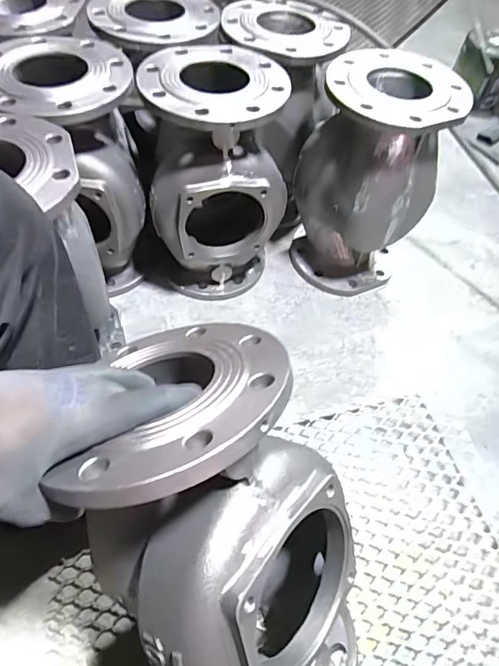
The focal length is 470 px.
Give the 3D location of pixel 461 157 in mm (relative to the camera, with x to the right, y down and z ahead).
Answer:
(543, -451, 1201)

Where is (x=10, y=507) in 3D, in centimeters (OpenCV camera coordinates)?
(-15.1, 11.0, 29.6)

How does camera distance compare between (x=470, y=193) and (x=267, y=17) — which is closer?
(x=267, y=17)

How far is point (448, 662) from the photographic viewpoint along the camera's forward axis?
0.58 m

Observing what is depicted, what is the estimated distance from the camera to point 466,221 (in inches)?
42.45

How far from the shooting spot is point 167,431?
12.42 inches

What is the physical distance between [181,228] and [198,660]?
580mm

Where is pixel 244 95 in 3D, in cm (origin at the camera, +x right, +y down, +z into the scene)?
(-0.6, -32.0, 63.0)

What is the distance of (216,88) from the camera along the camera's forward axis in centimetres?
63.5

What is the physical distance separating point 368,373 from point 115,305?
18.82 inches

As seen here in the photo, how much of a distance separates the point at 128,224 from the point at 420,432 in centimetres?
56.1

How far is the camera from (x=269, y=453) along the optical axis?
0.39m

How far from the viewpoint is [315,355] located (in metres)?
0.84

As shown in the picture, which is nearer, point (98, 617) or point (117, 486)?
point (117, 486)

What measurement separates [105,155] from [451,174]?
859 mm

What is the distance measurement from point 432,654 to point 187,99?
778 millimetres

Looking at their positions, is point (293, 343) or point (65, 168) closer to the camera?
point (65, 168)

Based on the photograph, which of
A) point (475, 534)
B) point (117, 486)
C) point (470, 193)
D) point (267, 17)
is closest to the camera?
point (117, 486)

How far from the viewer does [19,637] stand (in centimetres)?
57.5

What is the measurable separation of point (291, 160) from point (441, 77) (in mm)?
276

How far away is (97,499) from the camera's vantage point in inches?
11.22

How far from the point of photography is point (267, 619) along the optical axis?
1.931 feet

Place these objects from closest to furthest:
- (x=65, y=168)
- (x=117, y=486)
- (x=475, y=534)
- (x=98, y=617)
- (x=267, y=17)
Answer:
(x=117, y=486) → (x=65, y=168) → (x=98, y=617) → (x=475, y=534) → (x=267, y=17)
